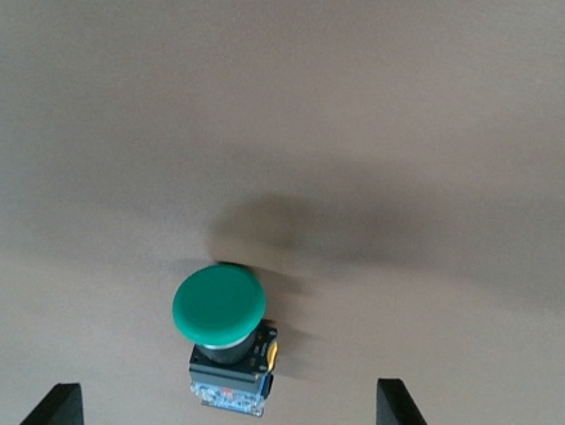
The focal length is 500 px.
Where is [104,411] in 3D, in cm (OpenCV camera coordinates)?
(-12.8, 14.3, 35.5)

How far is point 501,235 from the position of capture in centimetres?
17.6

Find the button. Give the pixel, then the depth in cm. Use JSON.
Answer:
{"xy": [222, 321], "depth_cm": 19.9}

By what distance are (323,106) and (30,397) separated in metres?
0.341

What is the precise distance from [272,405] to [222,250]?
127 mm

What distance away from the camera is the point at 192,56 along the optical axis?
155mm

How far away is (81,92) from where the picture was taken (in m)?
0.172

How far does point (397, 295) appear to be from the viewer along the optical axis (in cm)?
20.8

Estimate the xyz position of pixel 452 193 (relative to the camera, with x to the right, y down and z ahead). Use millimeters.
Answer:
(57, -6, 169)

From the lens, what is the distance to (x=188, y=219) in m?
0.205

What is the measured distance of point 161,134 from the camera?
178mm

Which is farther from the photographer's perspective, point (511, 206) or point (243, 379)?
point (243, 379)

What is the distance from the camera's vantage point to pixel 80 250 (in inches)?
9.24

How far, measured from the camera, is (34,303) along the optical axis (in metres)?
0.276

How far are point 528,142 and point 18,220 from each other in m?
0.214

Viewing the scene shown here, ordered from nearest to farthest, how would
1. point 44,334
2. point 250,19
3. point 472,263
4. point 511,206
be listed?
point 250,19 → point 511,206 → point 472,263 → point 44,334

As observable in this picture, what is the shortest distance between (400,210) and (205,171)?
73mm

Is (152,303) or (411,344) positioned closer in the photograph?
(411,344)
